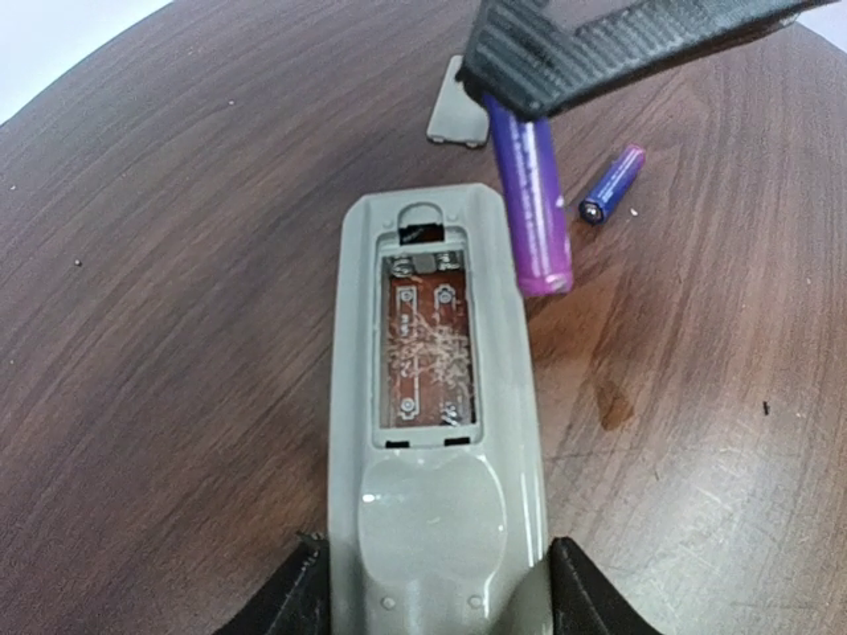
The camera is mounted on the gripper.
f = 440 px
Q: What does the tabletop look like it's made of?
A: Wood, or a wood-look surface
Q: The gripper needs to line up with the held battery at (532, 199); what side-to-side move does that take? Reply in plain English.
A: 0.015 m right, roughly.
Q: Estimate the distance between the fingertips and the remote control at (430, 398). Reply in plain English.
A: About 0.038 m straight-line.
Q: The distance from the gripper fingertips to the loose battery at (612, 183) is what? Reply in plain English.
A: Approximately 0.132 m.
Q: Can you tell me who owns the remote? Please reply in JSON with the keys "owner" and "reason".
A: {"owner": null, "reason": "Nothing in the photo shows who it belongs to."}
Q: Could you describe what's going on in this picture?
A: A pale remote control is held with its open battery compartment facing the camera, between dark ridged gripper fingers at the bottom. Another dark gripper at the top holds a purple and blue battery near it. A second battery and a small pale cover lie on the brown table behind.
Q: How far does the hand have to reach forward to get level with the held battery at (532, 199)? Reply in plain English.
A: Approx. 0.009 m.
